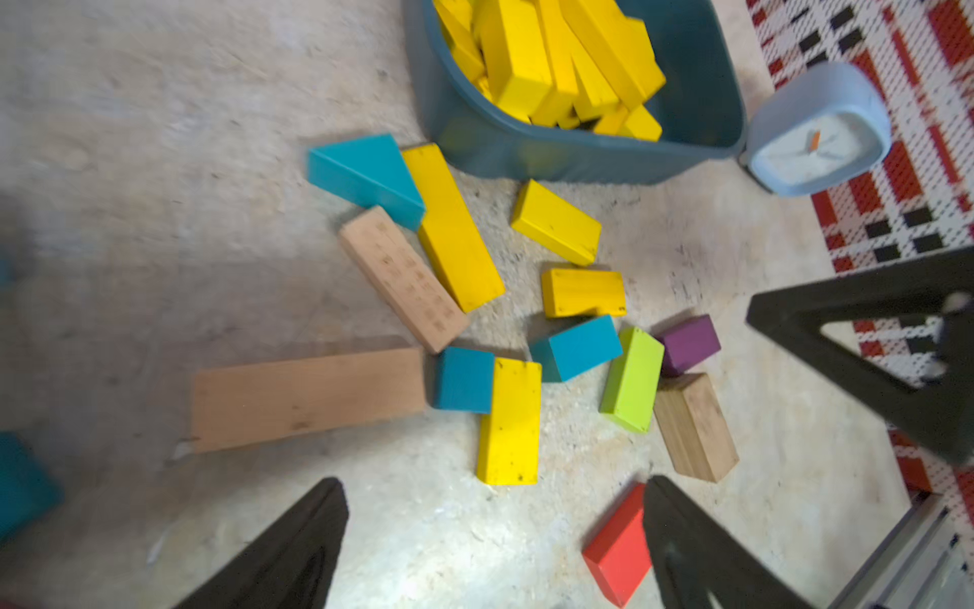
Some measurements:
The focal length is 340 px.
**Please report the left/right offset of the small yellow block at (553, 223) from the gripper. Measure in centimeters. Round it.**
I'd say 4cm right.

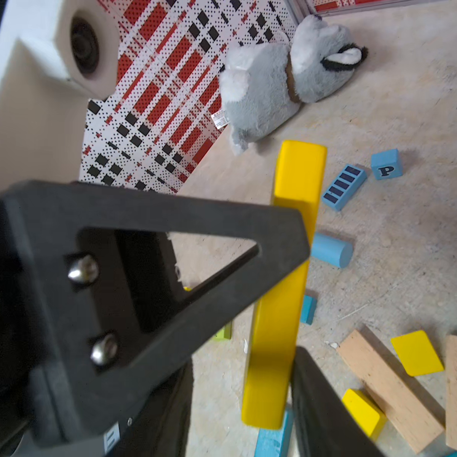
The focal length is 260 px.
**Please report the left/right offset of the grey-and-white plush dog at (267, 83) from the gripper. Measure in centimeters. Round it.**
I'd say 4cm right.

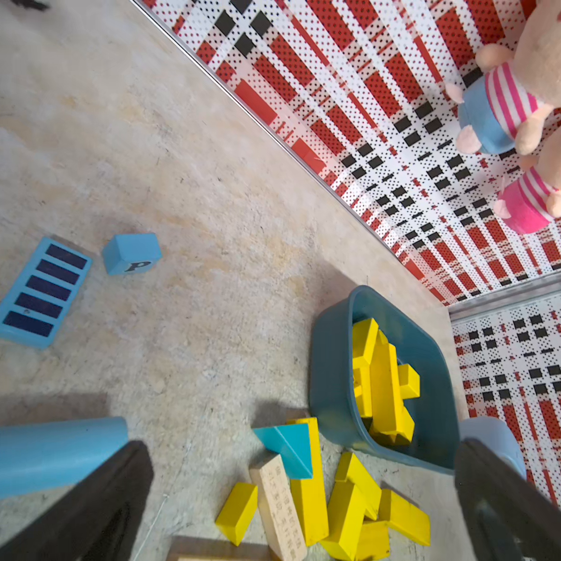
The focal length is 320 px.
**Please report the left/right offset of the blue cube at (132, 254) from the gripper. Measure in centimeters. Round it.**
I'd say 11cm left.

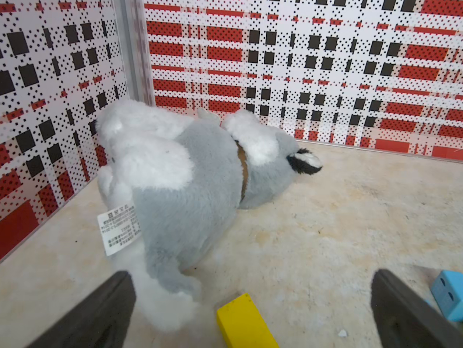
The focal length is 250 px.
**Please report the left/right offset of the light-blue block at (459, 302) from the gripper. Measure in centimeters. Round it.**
I'd say 18cm right.

